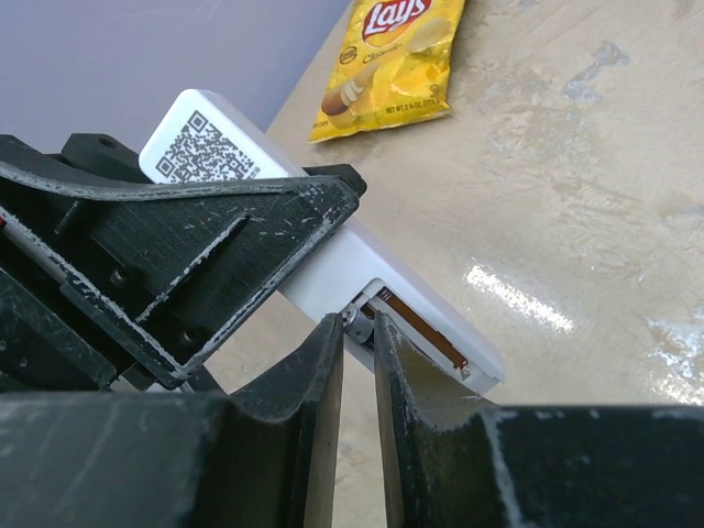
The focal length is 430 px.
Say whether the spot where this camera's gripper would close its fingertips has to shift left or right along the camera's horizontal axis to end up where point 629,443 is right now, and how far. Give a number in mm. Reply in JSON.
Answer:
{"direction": "right", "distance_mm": 21}

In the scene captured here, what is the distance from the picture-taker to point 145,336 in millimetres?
136

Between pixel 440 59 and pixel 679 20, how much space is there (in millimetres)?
189

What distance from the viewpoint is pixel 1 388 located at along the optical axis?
0.520ft

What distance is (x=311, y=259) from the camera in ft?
0.490

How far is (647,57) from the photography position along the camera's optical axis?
33.9 centimetres

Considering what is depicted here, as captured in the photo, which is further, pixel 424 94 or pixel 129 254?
pixel 424 94

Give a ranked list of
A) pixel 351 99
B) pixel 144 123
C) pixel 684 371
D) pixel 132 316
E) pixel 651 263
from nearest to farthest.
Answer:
pixel 132 316
pixel 684 371
pixel 651 263
pixel 351 99
pixel 144 123

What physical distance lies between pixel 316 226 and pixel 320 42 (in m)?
0.549

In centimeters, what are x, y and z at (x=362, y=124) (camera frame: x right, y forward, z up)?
(0.2, 44.7, 15.1)

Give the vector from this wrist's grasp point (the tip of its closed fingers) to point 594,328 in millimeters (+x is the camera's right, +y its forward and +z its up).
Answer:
(164, 150, -22)

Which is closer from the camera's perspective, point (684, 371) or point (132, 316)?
point (132, 316)

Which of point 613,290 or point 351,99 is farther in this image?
point 351,99

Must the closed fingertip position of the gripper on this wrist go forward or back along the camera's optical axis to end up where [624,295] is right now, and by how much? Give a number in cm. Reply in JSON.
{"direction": "forward", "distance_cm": 14.6}

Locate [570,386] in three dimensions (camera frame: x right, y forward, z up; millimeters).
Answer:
(144, 296, -80)

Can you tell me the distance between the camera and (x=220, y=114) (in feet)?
0.451

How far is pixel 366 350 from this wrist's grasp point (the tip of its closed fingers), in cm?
1.4

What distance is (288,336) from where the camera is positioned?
17.26 inches

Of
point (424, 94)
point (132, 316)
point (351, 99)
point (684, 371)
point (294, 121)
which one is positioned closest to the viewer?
point (132, 316)

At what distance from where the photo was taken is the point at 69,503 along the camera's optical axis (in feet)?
0.096

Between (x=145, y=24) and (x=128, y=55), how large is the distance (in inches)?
1.48

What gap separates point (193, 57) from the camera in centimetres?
50.2

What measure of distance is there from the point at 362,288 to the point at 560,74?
0.335 metres

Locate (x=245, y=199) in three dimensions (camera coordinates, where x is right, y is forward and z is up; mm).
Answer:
(-36, 137, 22)

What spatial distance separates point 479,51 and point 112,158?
1.247 feet

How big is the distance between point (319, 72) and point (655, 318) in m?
0.463

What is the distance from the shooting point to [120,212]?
14.0 cm
